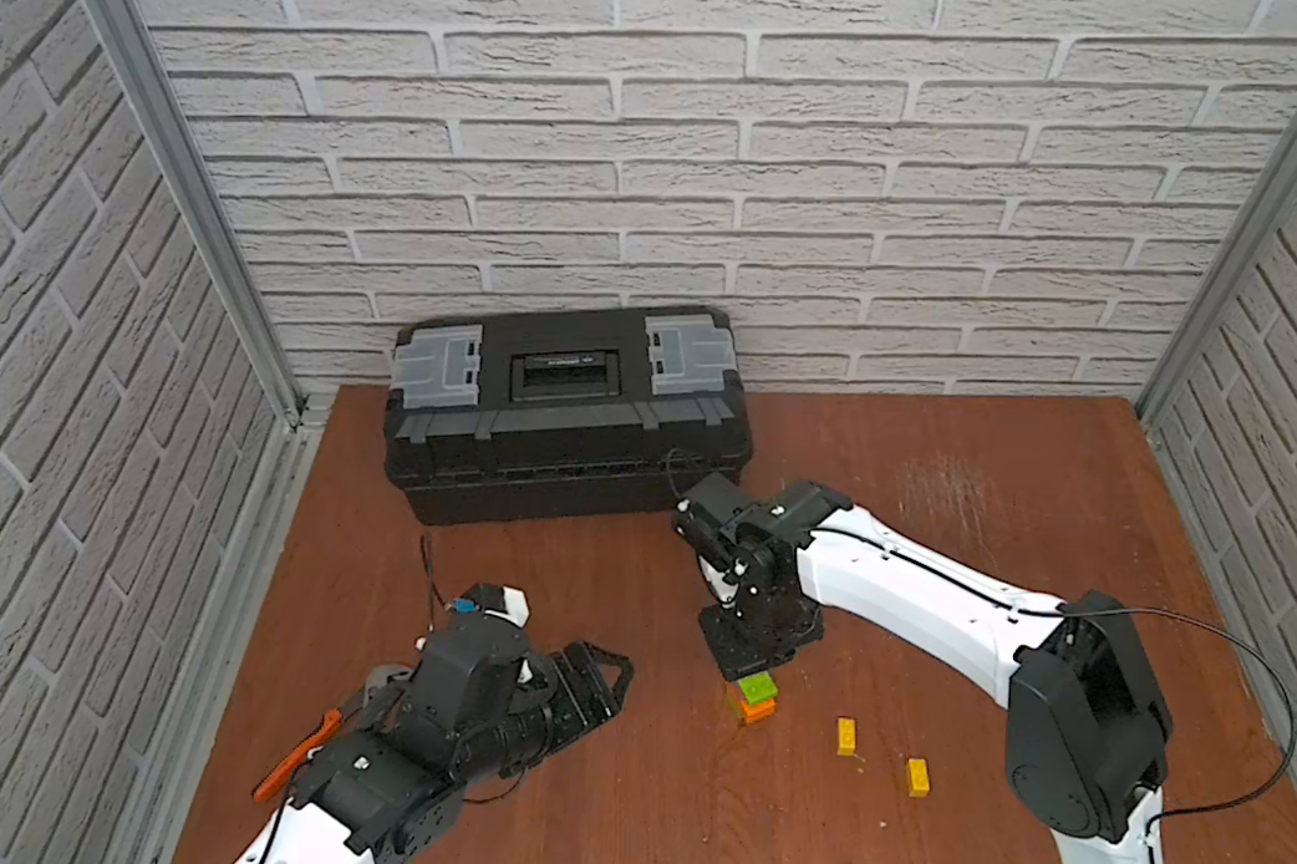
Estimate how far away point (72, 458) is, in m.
0.816
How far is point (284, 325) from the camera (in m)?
1.170
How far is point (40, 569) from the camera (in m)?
0.776
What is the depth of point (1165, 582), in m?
1.057
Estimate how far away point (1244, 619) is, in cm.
107.4
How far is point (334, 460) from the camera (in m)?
1.171
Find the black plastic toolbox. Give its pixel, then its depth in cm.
(605, 408), 98.3 cm
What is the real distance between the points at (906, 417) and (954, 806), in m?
0.534
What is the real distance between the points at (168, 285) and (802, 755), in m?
0.840
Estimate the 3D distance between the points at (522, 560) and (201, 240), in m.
0.517
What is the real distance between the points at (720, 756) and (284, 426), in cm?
77.4
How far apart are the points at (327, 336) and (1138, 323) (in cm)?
105.6
